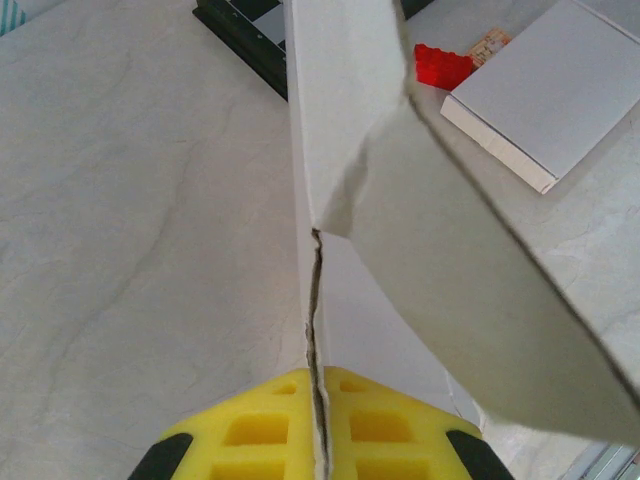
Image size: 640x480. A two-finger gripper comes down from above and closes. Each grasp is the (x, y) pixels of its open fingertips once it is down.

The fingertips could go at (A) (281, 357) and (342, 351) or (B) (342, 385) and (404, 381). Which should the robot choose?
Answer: A

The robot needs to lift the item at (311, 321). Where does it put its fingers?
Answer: [[277, 335], [342, 331]]

